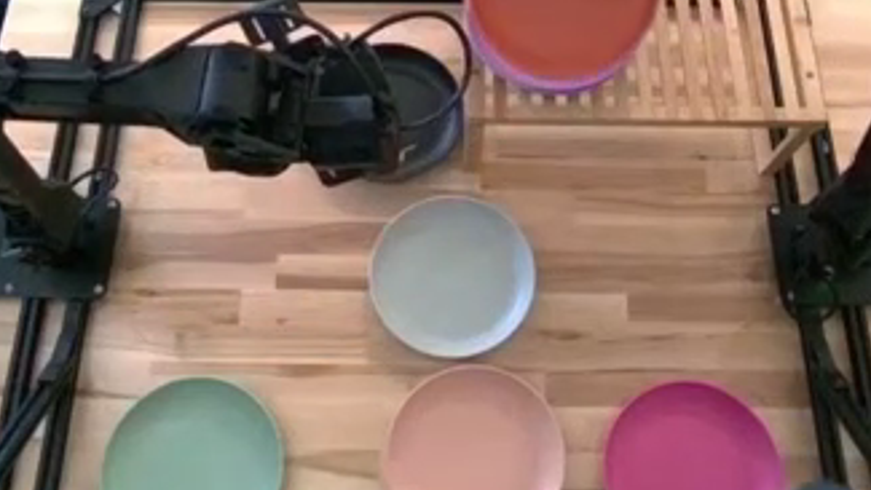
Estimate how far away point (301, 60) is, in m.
0.766
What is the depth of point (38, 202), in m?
0.867
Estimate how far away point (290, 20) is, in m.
0.740
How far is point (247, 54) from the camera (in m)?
0.622
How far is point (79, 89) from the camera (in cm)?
62.1
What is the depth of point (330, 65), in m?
0.727
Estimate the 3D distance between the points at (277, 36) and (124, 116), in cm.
16.7
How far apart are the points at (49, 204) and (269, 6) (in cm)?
35.5
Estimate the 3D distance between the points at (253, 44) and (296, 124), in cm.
14.5
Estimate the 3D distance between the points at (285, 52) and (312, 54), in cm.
2.9
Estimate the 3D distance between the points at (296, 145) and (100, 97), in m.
0.145
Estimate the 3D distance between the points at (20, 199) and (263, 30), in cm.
30.1
